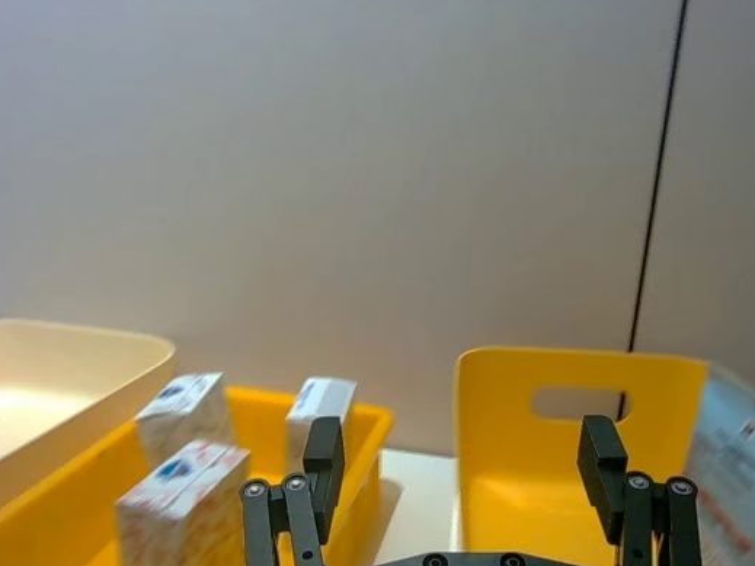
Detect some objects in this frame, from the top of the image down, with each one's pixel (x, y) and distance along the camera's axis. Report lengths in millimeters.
1. white patterned box: [317, 397]; 372 mm
2. white patterned box: [189, 408]; 346 mm

